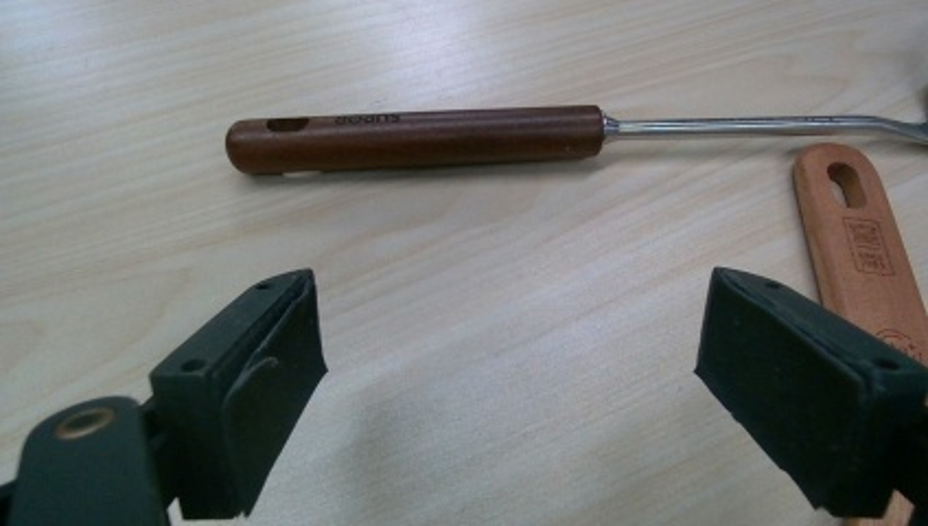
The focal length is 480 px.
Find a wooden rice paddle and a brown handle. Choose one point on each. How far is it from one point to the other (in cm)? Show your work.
Wooden rice paddle: pixel (865, 250), depth ~ 14.4 cm
Brown handle: pixel (419, 136), depth ~ 15.8 cm
Difference in the image plane ~ 14.3 cm
Depth difference = 15.8 - 14.4 = 1.4 cm
Total distance = sqrt(difference in the image plane**2 + depth difference**2) = sqrt(14.3**2 + 1.4**2) = 14.4 cm
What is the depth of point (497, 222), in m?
0.162
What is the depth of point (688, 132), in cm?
17.4
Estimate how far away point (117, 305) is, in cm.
14.7
